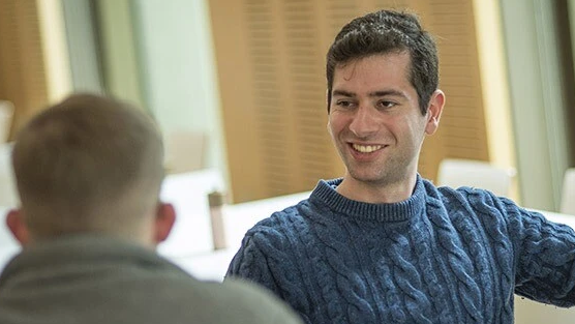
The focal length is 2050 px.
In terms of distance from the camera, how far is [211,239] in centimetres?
666

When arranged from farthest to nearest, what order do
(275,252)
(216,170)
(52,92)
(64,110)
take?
(52,92) → (216,170) → (275,252) → (64,110)

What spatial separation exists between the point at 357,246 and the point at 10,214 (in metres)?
1.55

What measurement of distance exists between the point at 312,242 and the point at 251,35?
24.5 feet

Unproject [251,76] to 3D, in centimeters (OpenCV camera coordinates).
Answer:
(-20, -49, 1161)

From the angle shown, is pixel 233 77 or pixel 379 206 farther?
pixel 233 77

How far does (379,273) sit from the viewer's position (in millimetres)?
4077

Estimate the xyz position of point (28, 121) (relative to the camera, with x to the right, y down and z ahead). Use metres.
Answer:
(-0.32, -0.05, 2.53)

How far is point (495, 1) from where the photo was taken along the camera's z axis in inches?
342

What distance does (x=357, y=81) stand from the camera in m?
4.25

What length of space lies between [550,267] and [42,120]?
2000 millimetres

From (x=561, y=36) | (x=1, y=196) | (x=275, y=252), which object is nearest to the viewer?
(x=275, y=252)

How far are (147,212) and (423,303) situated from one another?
1.68 m

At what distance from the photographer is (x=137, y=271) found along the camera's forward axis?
2247 mm

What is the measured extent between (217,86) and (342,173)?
5.39 feet

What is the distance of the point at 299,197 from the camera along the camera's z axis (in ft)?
24.4

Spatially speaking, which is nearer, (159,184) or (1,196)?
(159,184)

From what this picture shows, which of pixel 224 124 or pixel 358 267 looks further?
pixel 224 124

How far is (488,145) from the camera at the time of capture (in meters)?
8.82

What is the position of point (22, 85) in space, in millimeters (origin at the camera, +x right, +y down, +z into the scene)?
(-2184, -630, 16876)

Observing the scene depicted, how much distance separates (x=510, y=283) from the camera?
423cm

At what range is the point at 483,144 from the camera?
8.86 m

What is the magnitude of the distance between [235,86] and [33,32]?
15.6 ft
